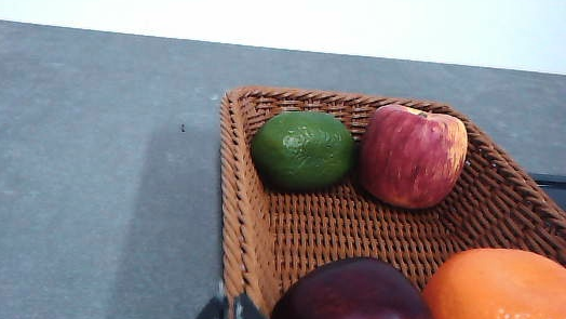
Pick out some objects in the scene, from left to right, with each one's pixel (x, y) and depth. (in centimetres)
1. green avocado: [293, 150], 33.6 cm
2. red apple: [409, 158], 32.8 cm

